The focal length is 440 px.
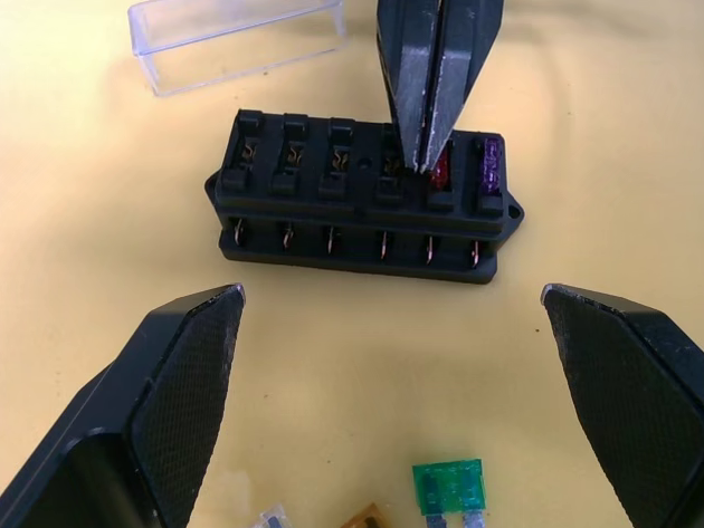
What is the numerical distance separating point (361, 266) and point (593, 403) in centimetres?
7.4

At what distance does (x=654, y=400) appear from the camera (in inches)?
2.60

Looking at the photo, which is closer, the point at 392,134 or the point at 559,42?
the point at 392,134

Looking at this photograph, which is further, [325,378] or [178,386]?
[325,378]

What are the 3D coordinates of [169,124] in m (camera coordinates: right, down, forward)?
(-0.072, -0.055, 0.174)

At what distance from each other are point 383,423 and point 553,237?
81 mm

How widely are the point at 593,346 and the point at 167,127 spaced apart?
6.48 inches

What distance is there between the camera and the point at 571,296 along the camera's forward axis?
0.09 meters

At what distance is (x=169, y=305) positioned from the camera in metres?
0.08

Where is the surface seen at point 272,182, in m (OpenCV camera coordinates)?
(-0.023, -0.023, 0.126)

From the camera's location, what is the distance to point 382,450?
12.0 cm

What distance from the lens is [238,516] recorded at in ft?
0.37

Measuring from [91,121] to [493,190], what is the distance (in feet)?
0.52

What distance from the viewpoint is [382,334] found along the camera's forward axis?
13.5cm

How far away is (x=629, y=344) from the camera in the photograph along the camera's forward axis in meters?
0.07

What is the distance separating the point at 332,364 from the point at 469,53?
9.3cm

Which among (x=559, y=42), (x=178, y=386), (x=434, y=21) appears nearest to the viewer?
(x=178, y=386)

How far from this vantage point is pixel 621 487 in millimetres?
76

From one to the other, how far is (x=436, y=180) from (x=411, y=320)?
4.3 cm

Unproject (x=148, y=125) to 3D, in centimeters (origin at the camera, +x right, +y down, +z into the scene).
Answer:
(-8.1, -5.5, 17.4)

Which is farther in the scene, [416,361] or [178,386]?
[416,361]

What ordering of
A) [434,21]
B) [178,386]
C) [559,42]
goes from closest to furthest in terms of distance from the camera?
[178,386]
[434,21]
[559,42]

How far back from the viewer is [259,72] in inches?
7.15
